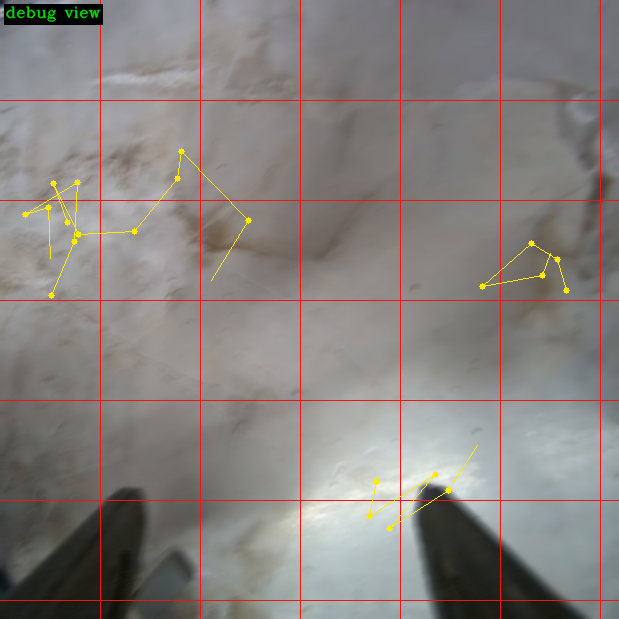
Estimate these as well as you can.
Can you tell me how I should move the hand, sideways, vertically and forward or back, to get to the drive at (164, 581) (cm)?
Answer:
In gripper coordinates, the offset from the fingertips to the drive at (164, 581) is 6.9 centimeters left, 13.4 centimeters down and 5.0 centimeters forward.
